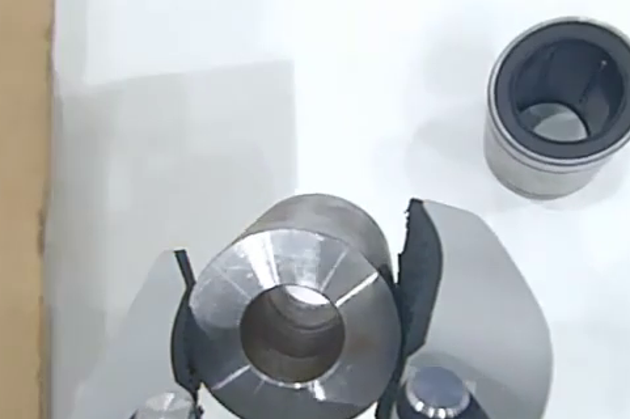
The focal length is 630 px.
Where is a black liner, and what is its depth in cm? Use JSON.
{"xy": [570, 108], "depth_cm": 25.8}
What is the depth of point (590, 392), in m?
0.258
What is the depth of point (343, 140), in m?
0.296
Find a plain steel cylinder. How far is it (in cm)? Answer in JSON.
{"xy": [299, 364], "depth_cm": 10.7}
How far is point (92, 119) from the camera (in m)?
0.335
